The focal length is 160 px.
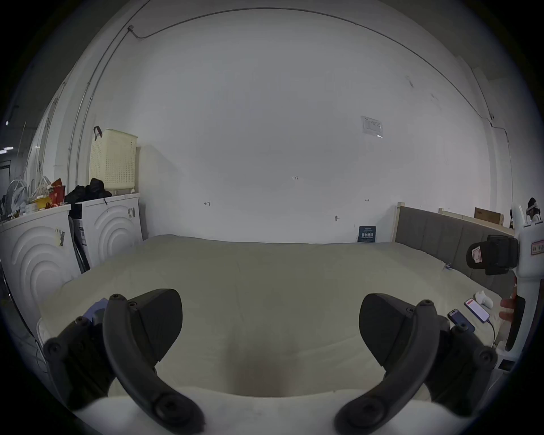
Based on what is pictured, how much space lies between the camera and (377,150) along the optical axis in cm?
107.7

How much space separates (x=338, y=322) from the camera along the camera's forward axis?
38.4 centimetres

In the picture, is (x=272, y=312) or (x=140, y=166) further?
(x=140, y=166)

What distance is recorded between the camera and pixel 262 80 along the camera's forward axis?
954 mm

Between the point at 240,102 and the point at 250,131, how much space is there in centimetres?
27.1

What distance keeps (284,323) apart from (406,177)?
61.26 inches

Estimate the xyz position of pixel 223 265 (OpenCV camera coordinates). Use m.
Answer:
(-0.237, 0.232, 0.740)

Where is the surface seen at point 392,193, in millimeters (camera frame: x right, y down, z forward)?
(1051, -219, 1143)

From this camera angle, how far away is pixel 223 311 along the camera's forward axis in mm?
429

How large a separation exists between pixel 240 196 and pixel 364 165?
3.280 ft

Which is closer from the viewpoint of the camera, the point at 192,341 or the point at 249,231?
the point at 192,341

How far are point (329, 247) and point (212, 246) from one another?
0.782 metres

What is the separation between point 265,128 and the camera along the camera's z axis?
1037mm

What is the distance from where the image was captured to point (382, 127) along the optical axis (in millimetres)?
1038

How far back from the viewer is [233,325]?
0.375 metres

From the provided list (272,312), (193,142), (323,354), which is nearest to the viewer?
(323,354)

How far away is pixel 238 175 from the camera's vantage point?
1097 mm

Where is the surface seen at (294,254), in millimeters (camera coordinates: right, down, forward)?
(130, 213, 932)

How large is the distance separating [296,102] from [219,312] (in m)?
1.341

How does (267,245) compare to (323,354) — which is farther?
(267,245)

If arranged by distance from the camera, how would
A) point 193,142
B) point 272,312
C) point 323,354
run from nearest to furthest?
1. point 323,354
2. point 272,312
3. point 193,142

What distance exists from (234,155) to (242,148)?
79 mm

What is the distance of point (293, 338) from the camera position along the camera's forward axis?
13.40 inches
